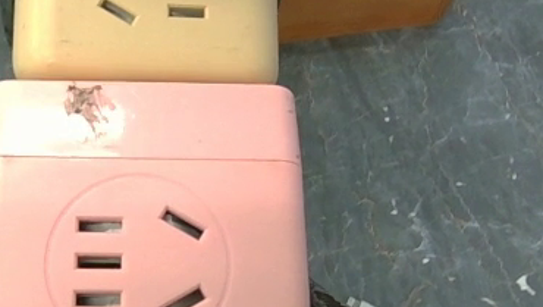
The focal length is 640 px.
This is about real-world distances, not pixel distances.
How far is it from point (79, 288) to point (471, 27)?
395mm

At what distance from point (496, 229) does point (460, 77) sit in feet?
0.335

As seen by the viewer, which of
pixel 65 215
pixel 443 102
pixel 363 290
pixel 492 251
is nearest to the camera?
pixel 65 215

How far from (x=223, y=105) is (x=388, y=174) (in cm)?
27.8

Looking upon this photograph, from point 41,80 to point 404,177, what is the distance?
0.959 feet

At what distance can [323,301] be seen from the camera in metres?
0.117

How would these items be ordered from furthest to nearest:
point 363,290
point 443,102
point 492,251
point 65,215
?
1. point 443,102
2. point 492,251
3. point 363,290
4. point 65,215

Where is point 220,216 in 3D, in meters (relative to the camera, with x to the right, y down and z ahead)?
(-0.009, 0.011, 0.108)

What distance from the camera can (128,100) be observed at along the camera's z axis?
113 mm

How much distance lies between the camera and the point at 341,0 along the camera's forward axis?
39.9cm

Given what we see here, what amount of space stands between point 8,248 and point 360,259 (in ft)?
0.907

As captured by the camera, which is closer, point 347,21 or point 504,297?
point 504,297

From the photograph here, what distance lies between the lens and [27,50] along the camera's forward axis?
0.395 ft

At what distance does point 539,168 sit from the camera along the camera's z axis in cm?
40.1

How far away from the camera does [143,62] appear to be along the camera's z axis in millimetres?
123

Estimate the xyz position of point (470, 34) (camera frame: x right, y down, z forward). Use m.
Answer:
(0.123, -0.075, 0.444)

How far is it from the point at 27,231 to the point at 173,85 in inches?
1.48

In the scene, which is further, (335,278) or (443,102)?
(443,102)

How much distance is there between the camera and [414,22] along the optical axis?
0.438 m

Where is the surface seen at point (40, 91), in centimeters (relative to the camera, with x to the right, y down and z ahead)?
(-4.2, -1.1, 11.1)

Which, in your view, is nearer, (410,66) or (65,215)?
(65,215)

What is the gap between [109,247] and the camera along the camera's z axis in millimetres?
102

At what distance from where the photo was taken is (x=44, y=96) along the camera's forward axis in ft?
0.362
